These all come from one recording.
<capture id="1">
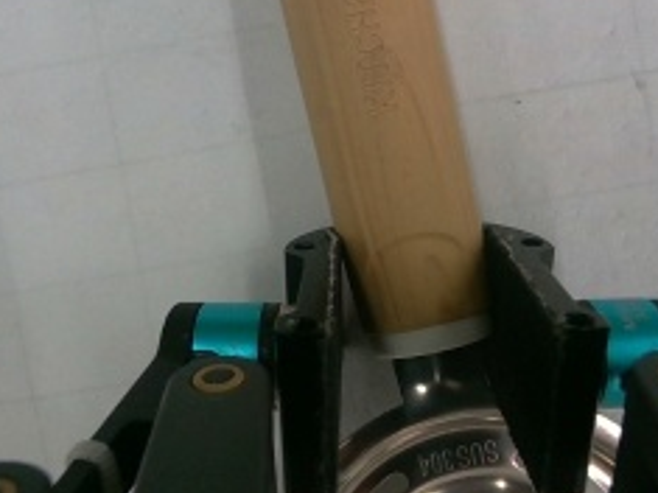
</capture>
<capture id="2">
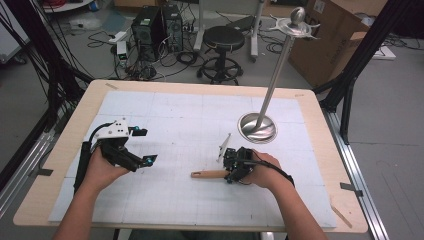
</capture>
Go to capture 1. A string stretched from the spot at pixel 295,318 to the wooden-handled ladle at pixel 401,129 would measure 2.9 cm.
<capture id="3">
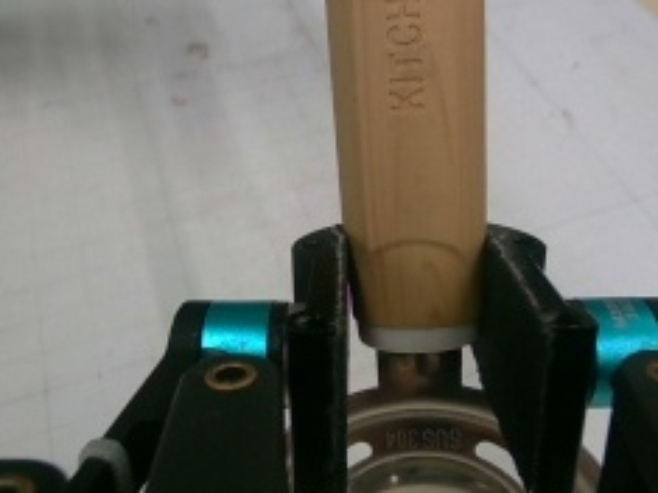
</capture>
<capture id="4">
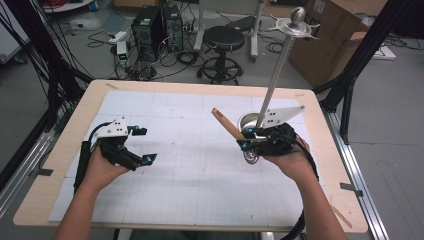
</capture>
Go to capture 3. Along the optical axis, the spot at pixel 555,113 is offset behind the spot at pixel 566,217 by 5.3 cm.
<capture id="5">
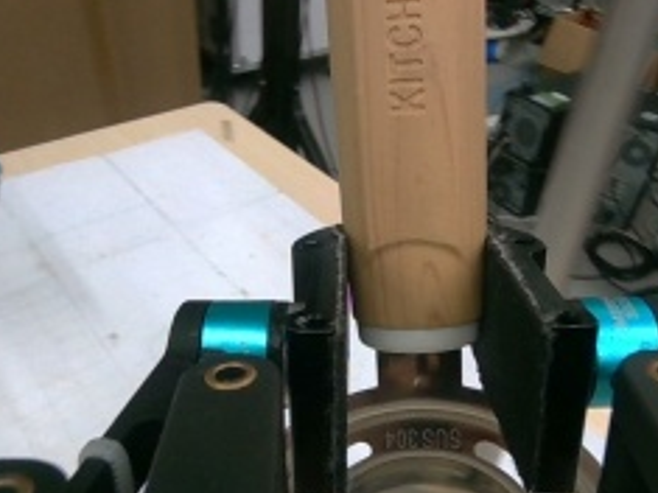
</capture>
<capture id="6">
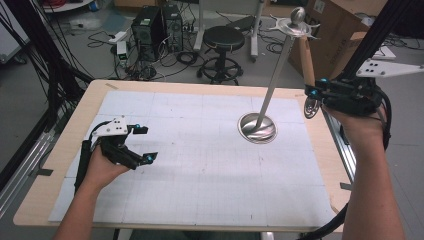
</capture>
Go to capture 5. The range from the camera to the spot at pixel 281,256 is 61.1 cm.
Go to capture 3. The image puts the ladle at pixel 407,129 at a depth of 8.7 cm.
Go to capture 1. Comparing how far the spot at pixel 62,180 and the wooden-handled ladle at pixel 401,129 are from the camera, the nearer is the wooden-handled ladle at pixel 401,129.
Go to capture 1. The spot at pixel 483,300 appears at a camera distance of 8.4 cm.
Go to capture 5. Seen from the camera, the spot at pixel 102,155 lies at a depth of 75.6 cm.
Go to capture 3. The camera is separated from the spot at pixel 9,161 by 36.5 cm.
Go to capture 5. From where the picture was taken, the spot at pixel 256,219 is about 66.2 cm away.
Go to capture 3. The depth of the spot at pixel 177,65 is 41.9 cm.
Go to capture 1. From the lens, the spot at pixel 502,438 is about 8.8 cm away.
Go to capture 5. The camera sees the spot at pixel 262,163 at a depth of 78.8 cm.
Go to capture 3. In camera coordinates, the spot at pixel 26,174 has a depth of 35.8 cm.
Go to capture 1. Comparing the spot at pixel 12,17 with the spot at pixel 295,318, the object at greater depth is the spot at pixel 12,17.
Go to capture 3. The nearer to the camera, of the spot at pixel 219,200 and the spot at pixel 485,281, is the spot at pixel 485,281.
